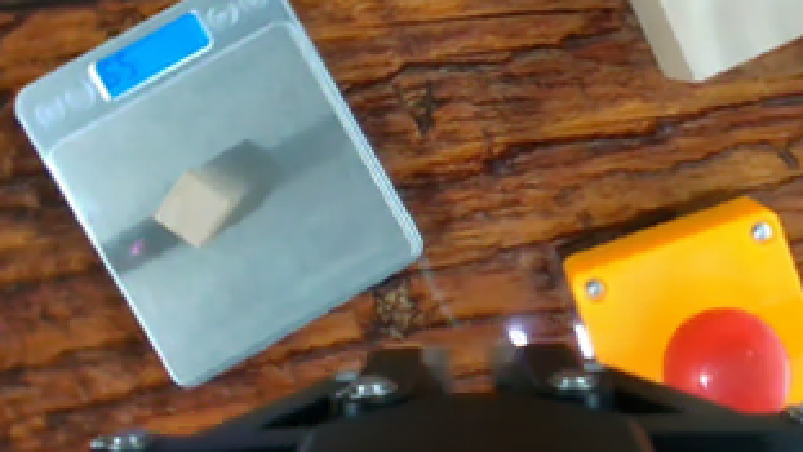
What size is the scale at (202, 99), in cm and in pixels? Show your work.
Actual size ≈ 12.3 cm
Opposite edges: (134, 27), (303, 323)
Apparent size = √((303 - 134)² + (323 - 27)²) = 341 px
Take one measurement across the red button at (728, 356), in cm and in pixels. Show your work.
Actual size ≈ 3.7 cm
Opposite edges: (673, 336), (789, 378)
Apparent size = √((789 - 673)² + (378 - 336)²) = 123 px
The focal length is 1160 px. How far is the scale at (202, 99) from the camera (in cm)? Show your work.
Distance = focal length × actual size / apparent size = 1160 × 12.3 / 341 = 41.8 cm
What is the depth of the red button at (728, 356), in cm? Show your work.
Distance = focal length × actual size / apparent size = 1160 × 3.7 / 123 = 34.9 cm
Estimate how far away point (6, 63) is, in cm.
43.0
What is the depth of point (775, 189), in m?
0.438
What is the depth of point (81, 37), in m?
0.431
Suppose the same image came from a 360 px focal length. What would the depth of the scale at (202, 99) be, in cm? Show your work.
Distance = focal length × actual size / apparent size = 360 × 12.3 / 341 = 13.0 cm
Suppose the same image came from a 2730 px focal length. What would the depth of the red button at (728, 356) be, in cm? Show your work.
Distance = focal length × actual size / apparent size = 2730 × 3.7 / 123 = 82.1 cm
